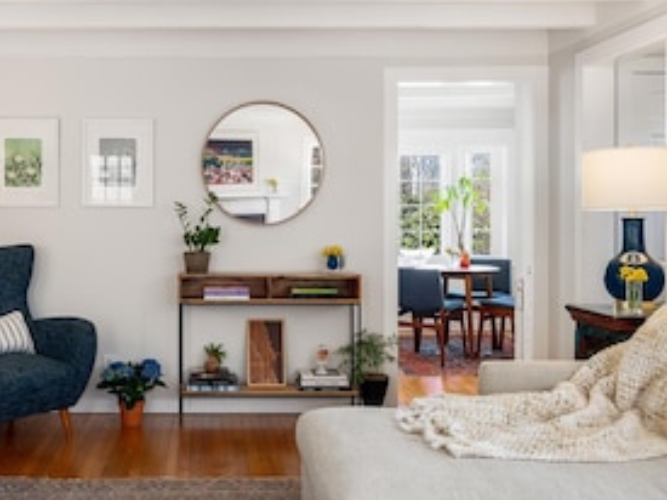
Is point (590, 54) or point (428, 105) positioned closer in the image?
point (590, 54)

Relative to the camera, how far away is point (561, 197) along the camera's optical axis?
521 cm

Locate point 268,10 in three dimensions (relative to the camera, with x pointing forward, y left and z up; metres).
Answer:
(4.76, 0.38, 1.33)

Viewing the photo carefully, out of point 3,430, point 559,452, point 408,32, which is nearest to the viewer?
point 559,452

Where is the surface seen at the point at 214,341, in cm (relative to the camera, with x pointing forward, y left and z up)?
(530, 76, -58)

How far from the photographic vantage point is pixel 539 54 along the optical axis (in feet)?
18.2

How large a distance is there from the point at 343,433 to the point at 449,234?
6.77 metres

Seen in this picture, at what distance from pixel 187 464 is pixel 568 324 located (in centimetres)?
237

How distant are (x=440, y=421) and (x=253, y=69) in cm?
311

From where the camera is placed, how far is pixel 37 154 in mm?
5152

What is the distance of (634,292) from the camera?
13.1 ft

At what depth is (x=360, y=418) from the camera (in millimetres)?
3048

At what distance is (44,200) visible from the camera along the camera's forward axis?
515cm

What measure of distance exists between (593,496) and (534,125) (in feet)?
11.6

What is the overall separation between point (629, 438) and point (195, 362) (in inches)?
119

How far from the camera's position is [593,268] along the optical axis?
16.9 feet

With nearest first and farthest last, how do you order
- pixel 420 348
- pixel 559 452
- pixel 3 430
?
pixel 559 452, pixel 3 430, pixel 420 348

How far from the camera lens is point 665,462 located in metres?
2.70

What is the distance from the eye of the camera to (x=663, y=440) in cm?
289

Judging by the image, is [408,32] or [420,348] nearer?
[408,32]

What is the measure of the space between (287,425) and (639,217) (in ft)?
7.29

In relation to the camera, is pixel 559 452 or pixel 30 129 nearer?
pixel 559 452

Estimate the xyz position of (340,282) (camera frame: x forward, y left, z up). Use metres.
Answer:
(5.23, -0.03, -0.20)
